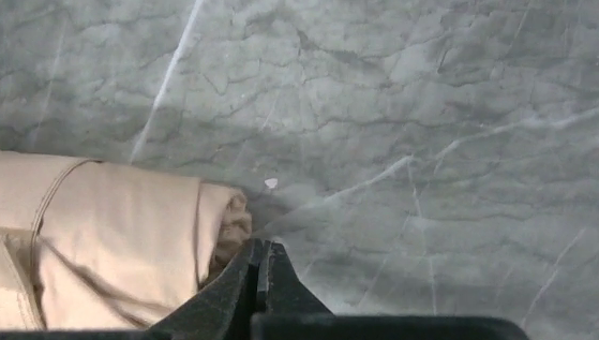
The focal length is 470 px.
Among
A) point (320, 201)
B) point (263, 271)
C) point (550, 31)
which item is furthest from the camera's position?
point (320, 201)

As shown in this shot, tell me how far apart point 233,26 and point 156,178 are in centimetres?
5.5

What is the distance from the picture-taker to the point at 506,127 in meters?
0.142

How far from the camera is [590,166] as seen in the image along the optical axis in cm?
13.9

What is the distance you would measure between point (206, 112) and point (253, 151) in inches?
0.83

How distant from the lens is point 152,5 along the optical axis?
155mm

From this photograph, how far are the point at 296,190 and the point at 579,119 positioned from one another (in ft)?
0.286

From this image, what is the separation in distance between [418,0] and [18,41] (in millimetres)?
141

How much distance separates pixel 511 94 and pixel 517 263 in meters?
0.053

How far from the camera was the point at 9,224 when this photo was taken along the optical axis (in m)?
0.127

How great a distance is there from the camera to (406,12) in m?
0.141

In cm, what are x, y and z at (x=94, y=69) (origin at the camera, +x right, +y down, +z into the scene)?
(-7.3, -3.6, 16.4)

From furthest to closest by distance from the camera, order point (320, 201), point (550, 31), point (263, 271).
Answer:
point (320, 201)
point (550, 31)
point (263, 271)

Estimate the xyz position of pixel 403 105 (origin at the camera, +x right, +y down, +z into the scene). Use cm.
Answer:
(3.2, -2.0, 14.6)

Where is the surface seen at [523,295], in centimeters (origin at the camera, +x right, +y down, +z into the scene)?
(7.2, 4.1, 15.1)

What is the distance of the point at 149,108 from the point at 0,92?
0.207 feet

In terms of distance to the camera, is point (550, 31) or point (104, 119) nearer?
point (550, 31)

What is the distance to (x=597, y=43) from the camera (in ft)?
0.435

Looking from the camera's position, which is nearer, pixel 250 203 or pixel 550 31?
pixel 550 31

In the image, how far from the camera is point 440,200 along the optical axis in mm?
150

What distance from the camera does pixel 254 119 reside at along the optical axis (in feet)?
0.514

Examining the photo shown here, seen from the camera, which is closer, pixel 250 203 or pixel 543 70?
pixel 543 70

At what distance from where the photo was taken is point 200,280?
125 millimetres
